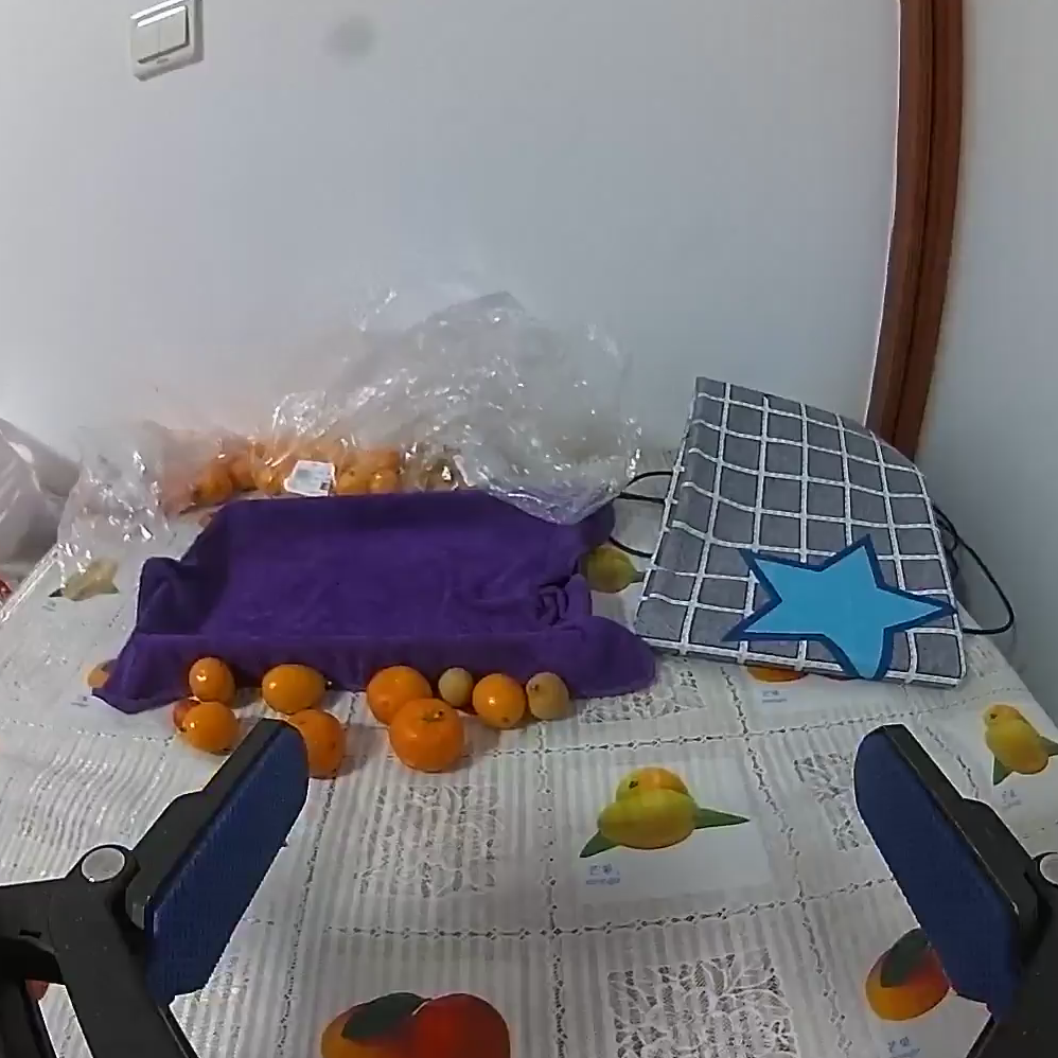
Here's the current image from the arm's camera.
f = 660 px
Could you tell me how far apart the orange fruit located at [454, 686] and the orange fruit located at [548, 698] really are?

Between the orange fruit located at [454, 686] and the orange fruit located at [548, 698], the distance is 5.9 cm.

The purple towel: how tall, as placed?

The purple towel stands 3.6 cm high.

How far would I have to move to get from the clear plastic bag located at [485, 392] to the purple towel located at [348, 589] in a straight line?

A string stretched from the clear plastic bag located at [485, 392] to the purple towel located at [348, 589] would measure 23.3 cm.

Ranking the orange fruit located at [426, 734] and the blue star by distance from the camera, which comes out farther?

Of the orange fruit located at [426, 734] and the blue star, the one with the larger depth is the blue star.

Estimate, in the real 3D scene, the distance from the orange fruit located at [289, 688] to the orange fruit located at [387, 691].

The orange fruit located at [289, 688] and the orange fruit located at [387, 691] are 6.7 cm apart.

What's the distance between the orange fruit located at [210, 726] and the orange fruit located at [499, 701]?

The segment joining the orange fruit located at [210, 726] and the orange fruit located at [499, 701] has a length of 18.1 cm.

